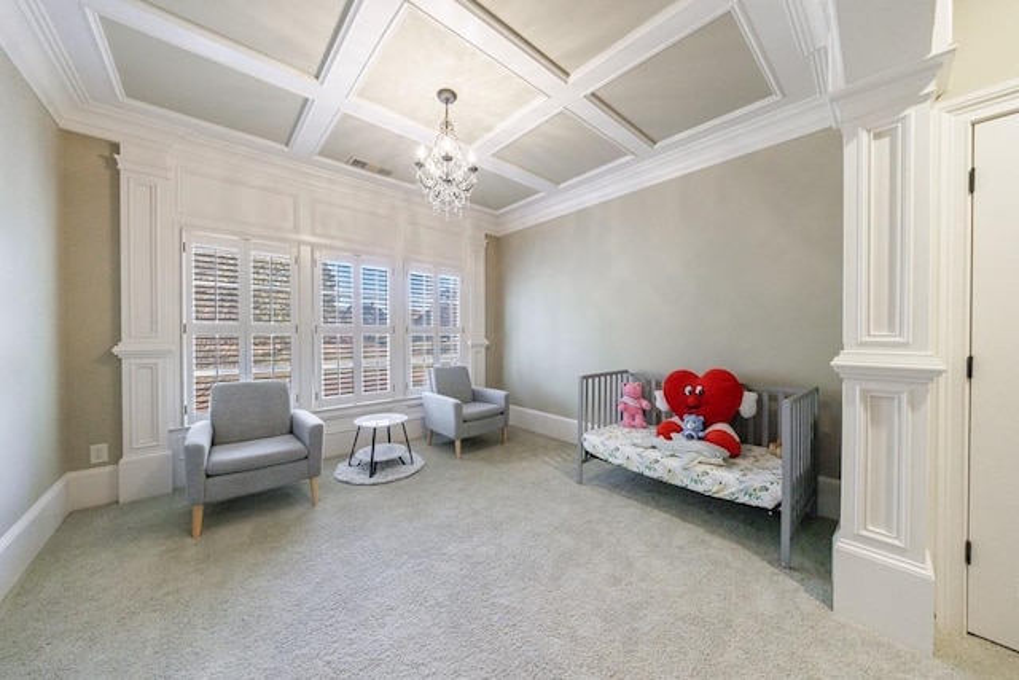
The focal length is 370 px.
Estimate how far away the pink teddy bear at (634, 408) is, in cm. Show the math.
Opposite edges: (634, 381), (634, 428)
True span ≈ 41.5 cm
Span in pixels = 428 - 381 = 47 px
Distance = focal length · true span / span in pixels = 370 · 41.5 / 47 = 326.7 cm
